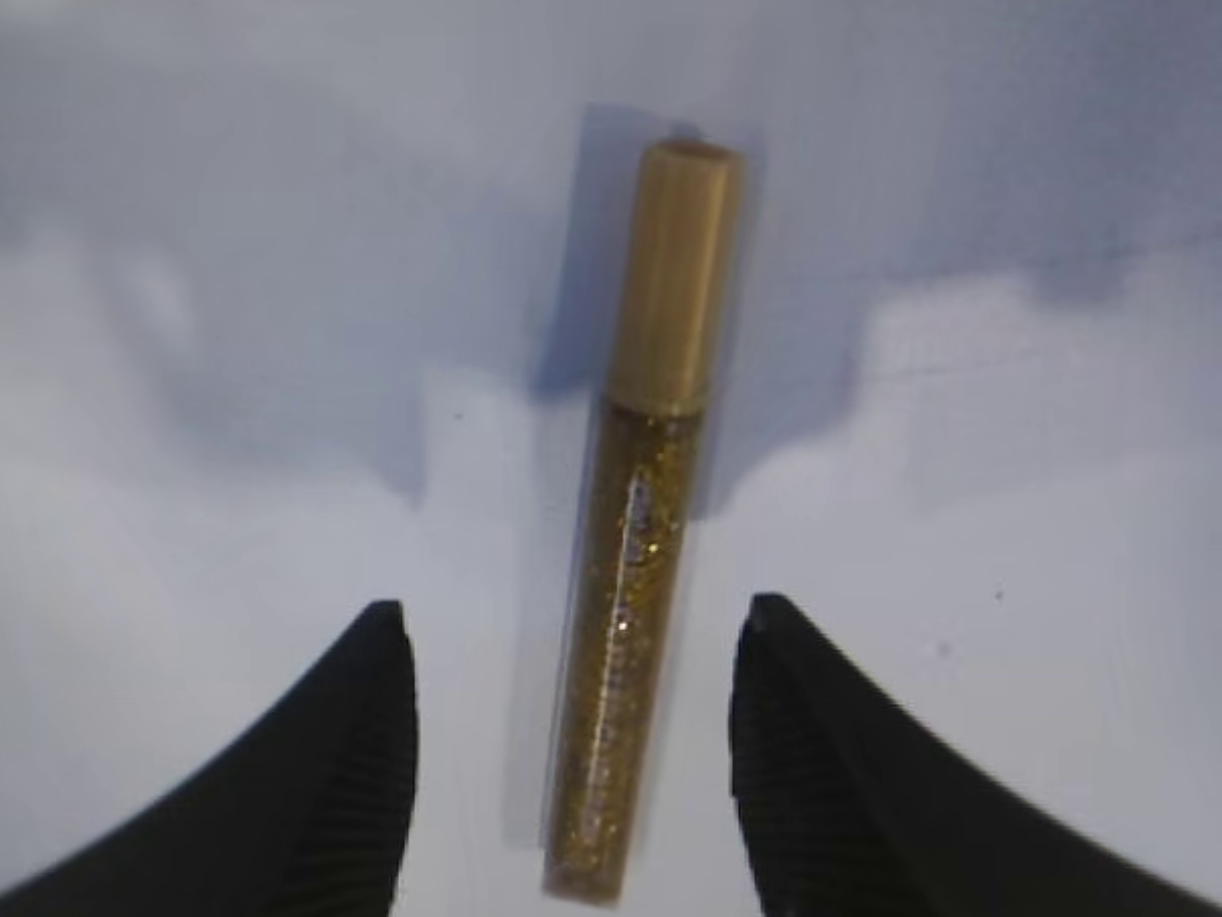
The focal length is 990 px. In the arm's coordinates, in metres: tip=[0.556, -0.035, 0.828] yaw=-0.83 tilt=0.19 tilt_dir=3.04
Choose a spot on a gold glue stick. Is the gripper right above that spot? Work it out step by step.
Gold glue stick: at (688, 181)
Where the gripper would land: (588, 523)
Gap right in the picture ~ 0.011 m
Gap up in the picture ~ 0.047 m
Picture right, in the arm's axes = (cos(yaw), sin(yaw)) = (cos(-0.83), sin(-0.83)) = (0.675, -0.738)
Picture up, in the arm's axes = (-sin(yaw), cos(yaw)) = (0.738, 0.675)
Move = gap right * picture right + gap up * picture up = 0.011 * (0.675, -0.738) + 0.047 * (0.738, 0.675) = (0.042, 0.024) m
New position = tip + move = (0.556, -0.035) + (0.042, 0.024) = (0.598, -0.011) m
Distance to move = sqrt(0.042**2 + 0.024**2) = 0.048 m
Lined up (within 0.02 m)? 0.048 >= 0.02, so no
